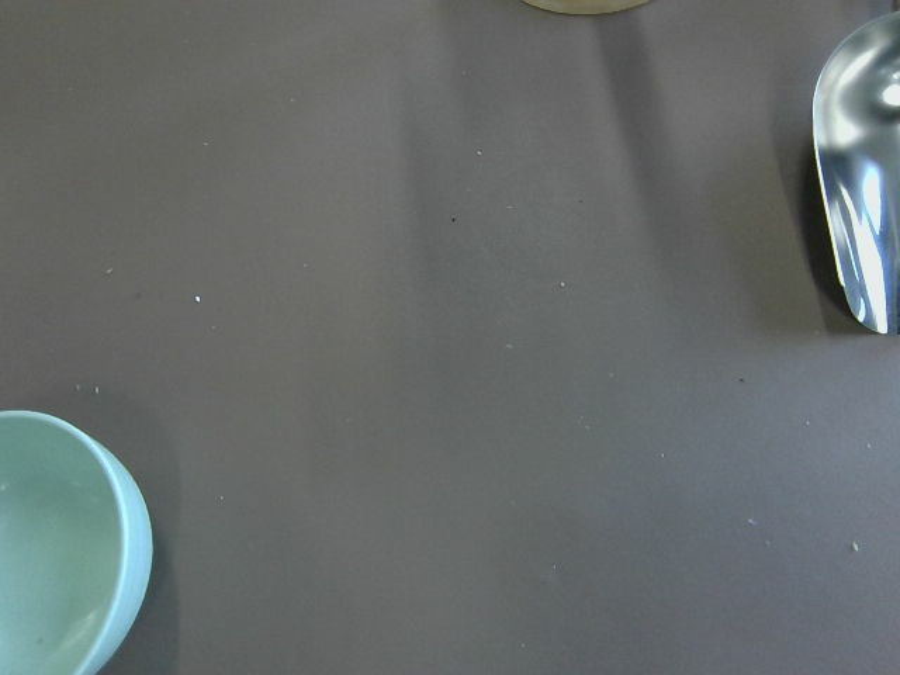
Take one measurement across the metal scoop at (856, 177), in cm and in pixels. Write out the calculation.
Actual size ≈ 14.1 cm
Edges: (856, 31), (856, 315)
Size in pixels = 315 - 31 = 284 px
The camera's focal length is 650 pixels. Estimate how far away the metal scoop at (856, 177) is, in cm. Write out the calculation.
Depth = focal length · actual size / size in pixels = 650 · 14.1 / 284 = 32.3 cm
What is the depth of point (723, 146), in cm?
34.9
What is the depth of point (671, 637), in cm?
28.2
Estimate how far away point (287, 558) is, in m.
0.317
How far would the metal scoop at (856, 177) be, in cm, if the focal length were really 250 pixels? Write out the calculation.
Depth = focal length · actual size / size in pixels = 250 · 14.1 / 284 = 12.4 cm
